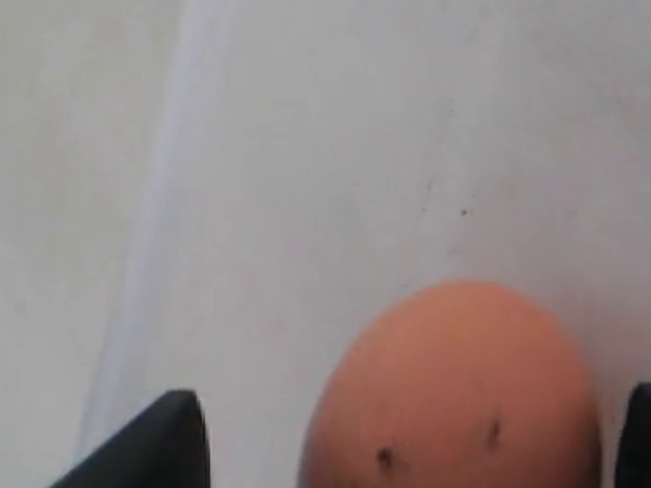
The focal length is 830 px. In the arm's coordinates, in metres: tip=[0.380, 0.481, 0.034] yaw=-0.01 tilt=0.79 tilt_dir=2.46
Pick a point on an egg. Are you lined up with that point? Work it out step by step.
Egg: at (448, 466)
Spot straight below the gripper: (415, 446)
Error right in the image ≈ 0.016 m
Error up in the image ≈ 0.001 m
Image right, in the arm's axes = (cos(yaw), sin(yaw)) = (cos(-0.01), sin(-0.01)) = (1.000, -0.010)
Image up, in the arm's axes = (-sin(yaw), cos(yaw)) = (0.010, 1.000)
Move = error right × image right + error up × image up = 0.016 × (1.000, -0.010) + 0.001 × (0.010, 1.000) = (0.016, 0.001) m
New position = tip + move = (0.380, 0.481) + (0.016, 0.001) = (0.396, 0.482) m
Distance to move = √(0.016² + 0.001²) = 0.016 m
Lined up (within 0.02 m)? 0.016 < 0.02, so yes
